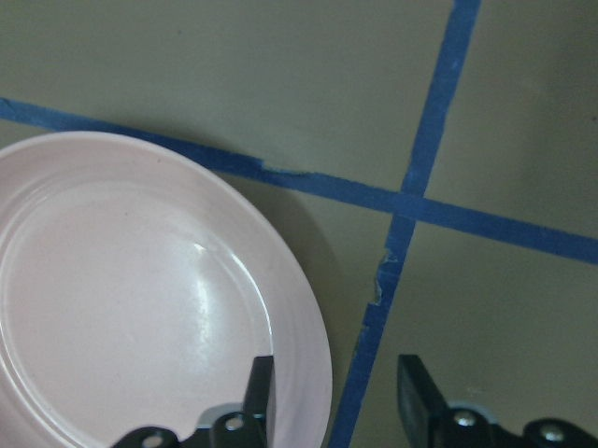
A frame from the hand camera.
the spot at (x=182, y=167) depth value - 0.172 m
depth of the spot at (x=213, y=228) - 0.186 m
point-to-point distance the spot at (x=213, y=228)–the spot at (x=535, y=164) - 0.132 m
the spot at (x=339, y=49) depth (from camera) - 0.170 m
camera range to the spot at (x=525, y=285) - 0.178 m
the spot at (x=498, y=104) observed depth - 0.165 m
the spot at (x=550, y=229) camera distance - 0.172 m
the spot at (x=535, y=164) depth estimate - 0.167 m
